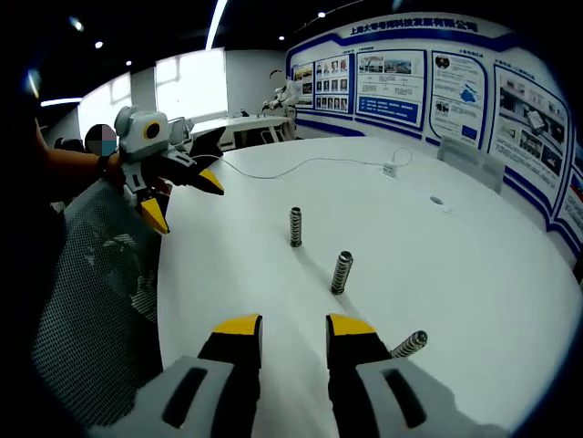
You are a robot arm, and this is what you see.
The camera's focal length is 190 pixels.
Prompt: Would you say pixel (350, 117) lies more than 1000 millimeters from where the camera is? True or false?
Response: true

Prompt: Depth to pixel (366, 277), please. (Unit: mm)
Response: Pixel (366, 277) sits about 225 millimeters away.

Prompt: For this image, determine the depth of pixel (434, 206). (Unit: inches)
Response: That's 14.6 inches.

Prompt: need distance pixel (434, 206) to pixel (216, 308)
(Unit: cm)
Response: approx 47.8 centimeters

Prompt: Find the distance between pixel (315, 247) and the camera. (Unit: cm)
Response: I'd say 27.1 centimeters.

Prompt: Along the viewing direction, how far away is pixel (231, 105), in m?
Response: It's about 3.619 meters away.

